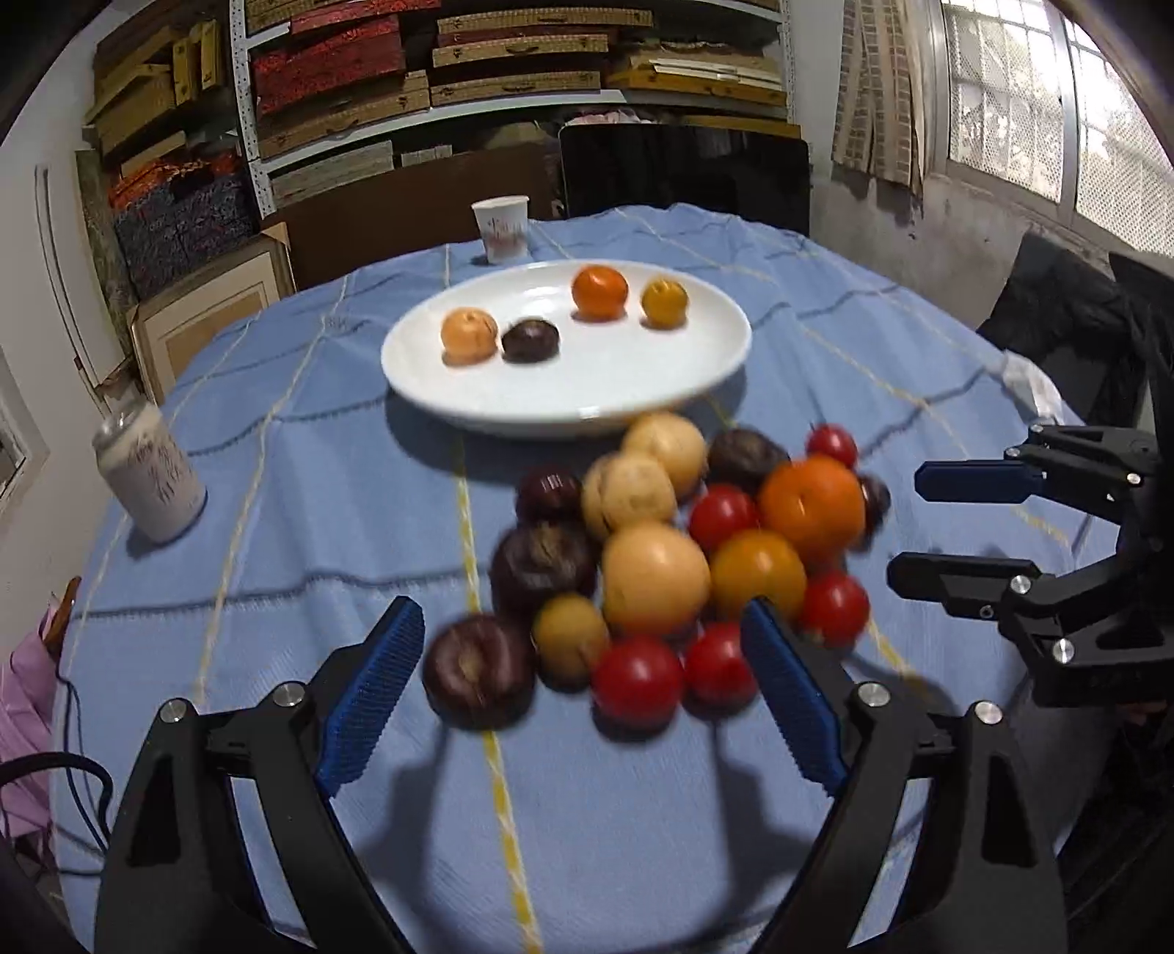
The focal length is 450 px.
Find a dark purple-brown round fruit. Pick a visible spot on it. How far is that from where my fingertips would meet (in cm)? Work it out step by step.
Where the fingertips would meet: at (579, 601), depth: about 13.1 cm
Dark purple-brown round fruit: at (548, 494), depth: about 19.2 cm
Forward = object depth - fingertip depth = 19.2 - 13.1 = 6.1 cm
Right of the fingertips: about -1.3 cm
Down from the fingertips: about -3.0 cm
Total distance = sqrt(forward^2 + right^2 + down^2) = sqrt(6.1^2 + (-1.3)^2 + (-3.0)^2) = 6.9 cm
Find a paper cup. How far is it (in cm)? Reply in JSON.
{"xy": [503, 220], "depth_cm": 48.0}
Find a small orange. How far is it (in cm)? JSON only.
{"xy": [813, 501], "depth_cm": 15.8}
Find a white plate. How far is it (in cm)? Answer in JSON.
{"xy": [613, 372], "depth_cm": 29.1}
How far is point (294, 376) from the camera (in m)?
0.356
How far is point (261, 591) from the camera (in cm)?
18.6
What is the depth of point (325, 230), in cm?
102.3
